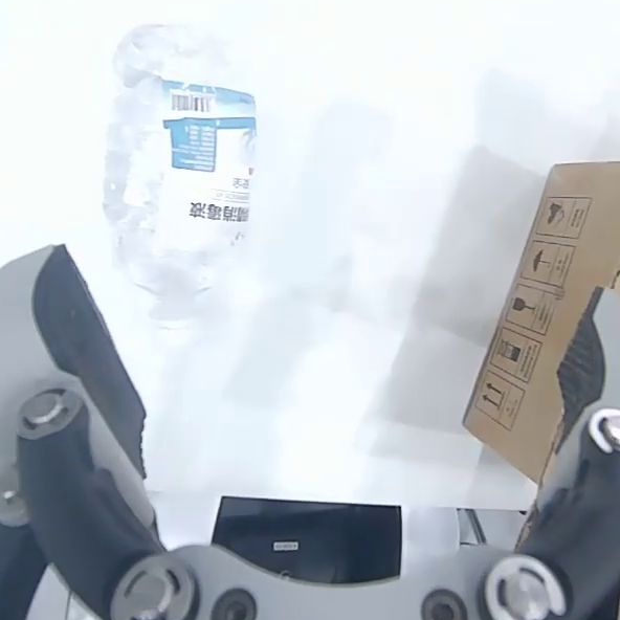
Hey, how wide's the bottle?
8.0 centimeters.
